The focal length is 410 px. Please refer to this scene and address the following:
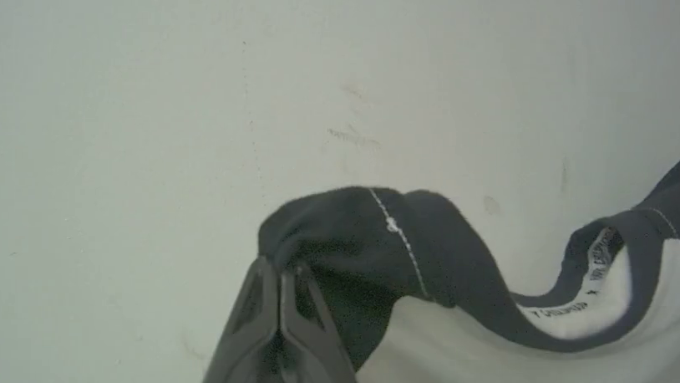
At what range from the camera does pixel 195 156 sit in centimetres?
19.3

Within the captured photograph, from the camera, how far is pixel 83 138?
0.17 meters

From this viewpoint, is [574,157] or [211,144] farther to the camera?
[574,157]

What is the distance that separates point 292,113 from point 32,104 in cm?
11.8

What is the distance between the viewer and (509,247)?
10.14 inches

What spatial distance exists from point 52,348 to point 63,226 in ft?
0.19

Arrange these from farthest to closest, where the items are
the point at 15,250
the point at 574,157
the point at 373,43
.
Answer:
the point at 574,157 > the point at 373,43 > the point at 15,250

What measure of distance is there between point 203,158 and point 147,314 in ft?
0.26

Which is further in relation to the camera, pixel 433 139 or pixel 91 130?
pixel 433 139

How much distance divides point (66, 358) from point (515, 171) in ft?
0.85

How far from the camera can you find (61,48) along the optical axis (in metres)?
0.17

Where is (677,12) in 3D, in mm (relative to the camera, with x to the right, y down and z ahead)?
(224, -119, 294)

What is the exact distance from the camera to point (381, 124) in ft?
0.74

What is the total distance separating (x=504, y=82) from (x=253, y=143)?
149mm

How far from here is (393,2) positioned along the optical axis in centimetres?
22.4

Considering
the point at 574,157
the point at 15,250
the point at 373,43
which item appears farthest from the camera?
the point at 574,157

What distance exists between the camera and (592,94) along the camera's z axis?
0.27 meters

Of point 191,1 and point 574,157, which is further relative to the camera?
point 574,157

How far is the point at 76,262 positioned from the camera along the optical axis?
0.18 metres

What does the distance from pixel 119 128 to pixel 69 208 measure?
0.04 metres

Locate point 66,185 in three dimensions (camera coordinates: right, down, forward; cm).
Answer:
(-12.4, -0.3, 17.3)

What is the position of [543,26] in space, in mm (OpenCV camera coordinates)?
(118, -96, 257)

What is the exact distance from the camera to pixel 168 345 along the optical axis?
192mm
